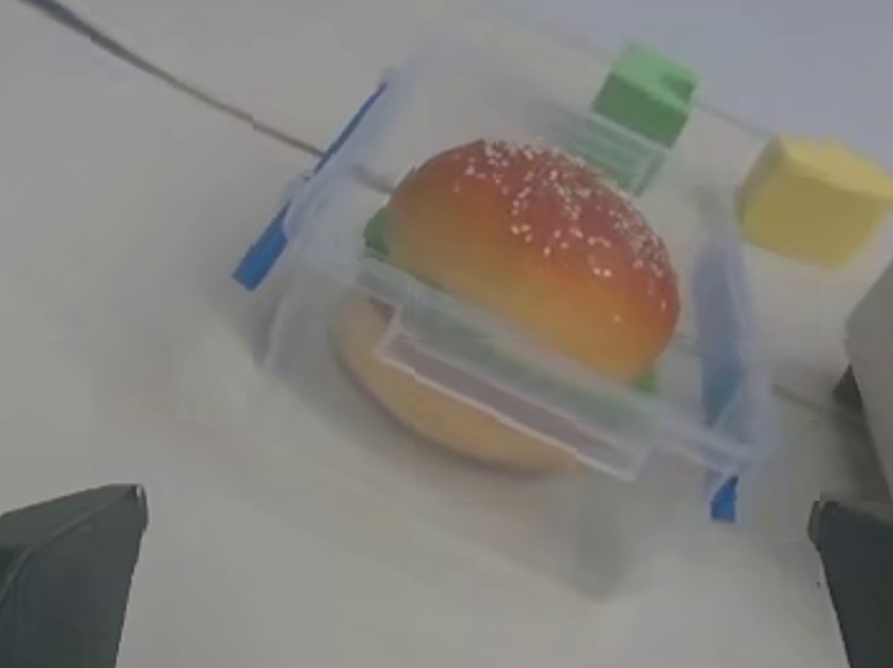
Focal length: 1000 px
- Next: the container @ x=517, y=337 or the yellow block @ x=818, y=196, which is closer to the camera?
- The container, I think.
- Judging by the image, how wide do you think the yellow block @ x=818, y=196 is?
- Around 2.9 in across.
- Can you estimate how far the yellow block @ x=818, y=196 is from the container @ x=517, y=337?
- roughly 12.0 in
